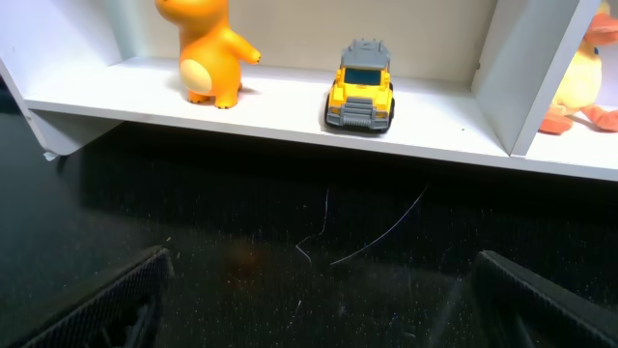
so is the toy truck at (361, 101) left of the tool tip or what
no
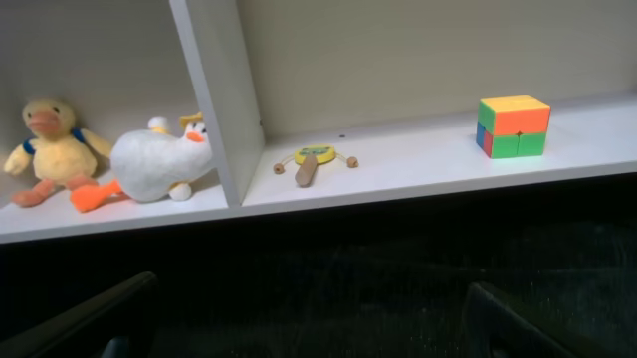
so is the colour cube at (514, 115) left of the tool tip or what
no
